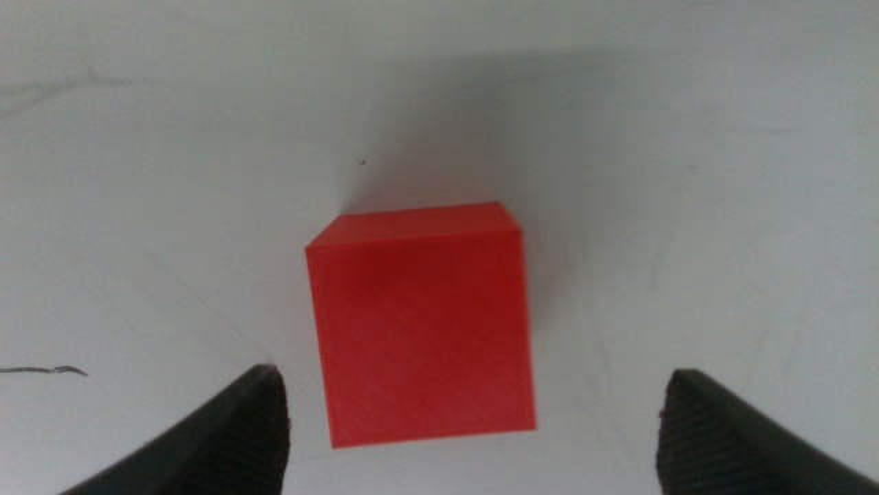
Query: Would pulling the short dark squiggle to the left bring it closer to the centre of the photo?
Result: No.
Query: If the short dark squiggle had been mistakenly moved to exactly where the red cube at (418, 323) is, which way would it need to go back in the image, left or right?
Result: Left.
